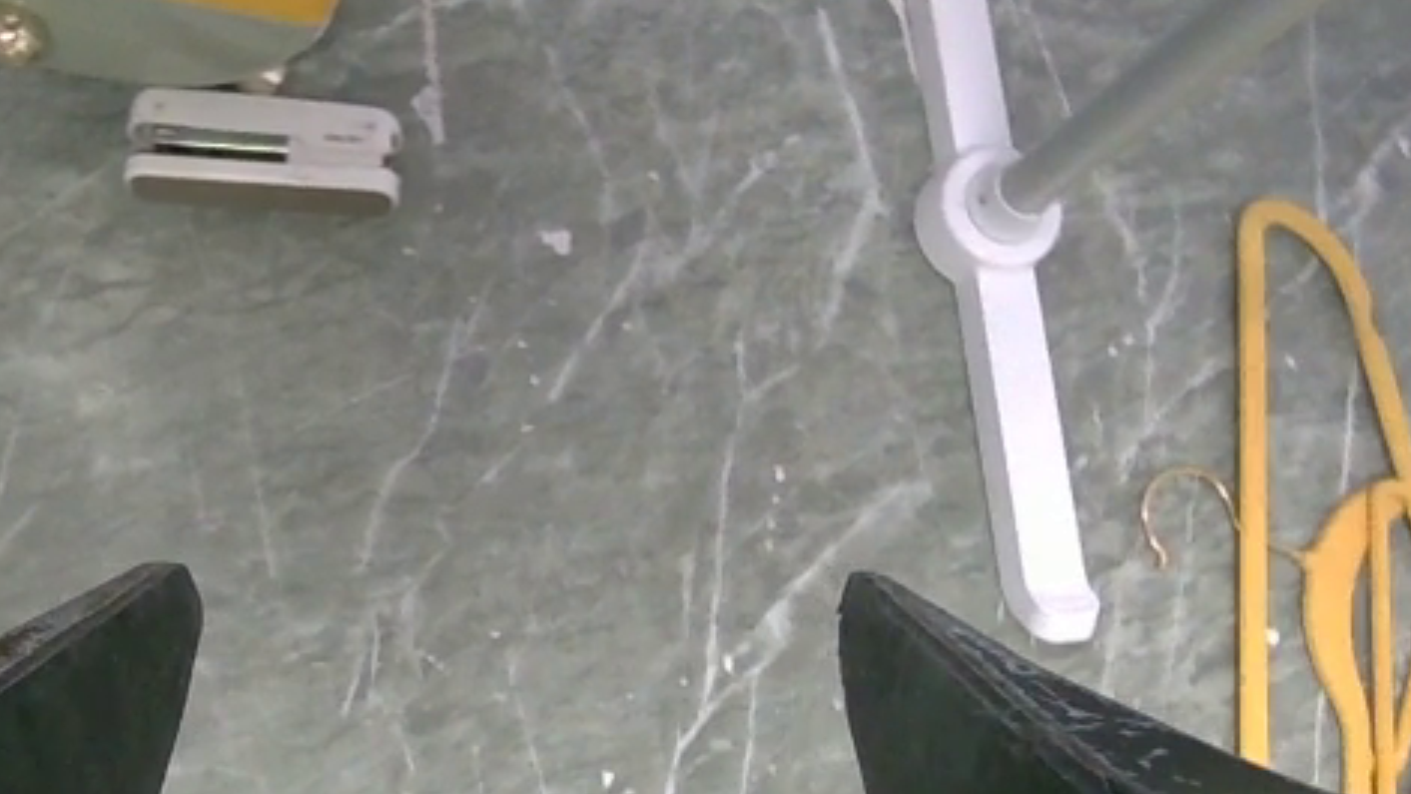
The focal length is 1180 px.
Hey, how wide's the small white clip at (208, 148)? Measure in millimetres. 43mm
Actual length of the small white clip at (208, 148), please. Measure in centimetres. 10.1cm
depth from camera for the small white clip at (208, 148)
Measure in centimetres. 45.7cm
